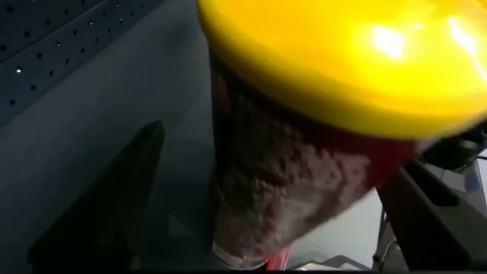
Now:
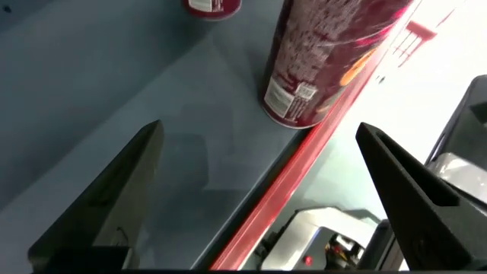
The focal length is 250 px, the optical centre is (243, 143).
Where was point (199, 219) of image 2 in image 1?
out of view
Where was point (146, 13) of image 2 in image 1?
[66, 155]
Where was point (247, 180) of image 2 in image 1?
out of view
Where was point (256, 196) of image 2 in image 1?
out of view
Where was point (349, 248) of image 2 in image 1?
out of view
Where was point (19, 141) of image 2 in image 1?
out of view
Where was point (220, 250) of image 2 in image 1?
out of view
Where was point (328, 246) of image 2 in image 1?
out of view
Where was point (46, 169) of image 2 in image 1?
out of view
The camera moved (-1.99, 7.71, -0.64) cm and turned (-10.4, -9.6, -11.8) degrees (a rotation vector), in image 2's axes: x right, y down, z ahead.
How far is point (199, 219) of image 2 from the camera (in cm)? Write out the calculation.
Match in image 1: out of view, so can't triangulate
Estimated depth ≈ 19.0 cm
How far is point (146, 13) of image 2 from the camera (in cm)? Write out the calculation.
Match in image 1: (66, 155)
Lens distortion: small
Corrected for the turn = (66, 155) rotated by (10.4, 9.6, 11.8) degrees = (125, 81)
Shift in y = 81 - 13 = 68 px
Pixels from centre = 81 - 143 = -62 px
Depth = (focal length · move down - pixels from centre · move ahead) / shift = (250 · 7.71 - (-62) · (-0.64)) / 68 = (1927.5 - 39.68) / 68 = 1887.82 / 68 = 27.8 cm
